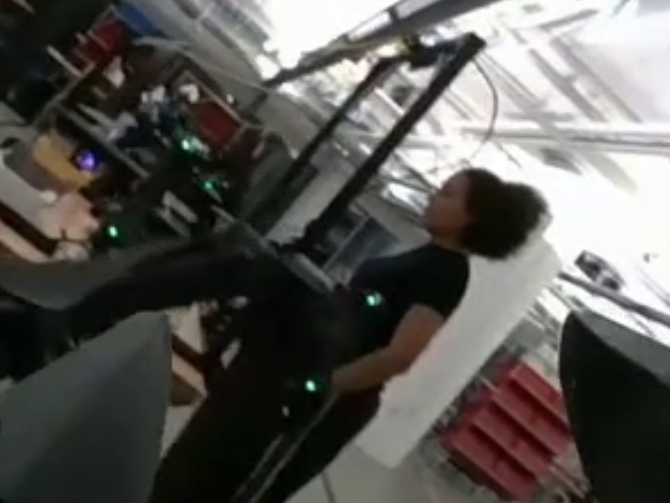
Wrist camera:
Q1. which of the point at (157,352) and the point at (230,74) does the camera see from farther away
A1. the point at (230,74)

Q2. Give me the range from the camera to the point at (517,26). Use centimetres. Round it. Don't use digits.
A2. four hundred sixty-two centimetres

Q3. Tell me how far it is between the point at (157,352) and the point at (517,26). Use centimetres. Round it. Don't use digits.
A3. four hundred eighty-eight centimetres

Q4. Of the point at (271,311) and the point at (237,86), which lies nearer to the camera?
A4. the point at (271,311)

Q5. How far back from the lens is the point at (464,113)? Use centimetres. Round it. Don't use digits.
A5. five hundred fifty-eight centimetres

Q6. Depth reading at the point at (538,488)? Use centimetres. Round it. Don't use digits.
A6. five hundred eighty-six centimetres

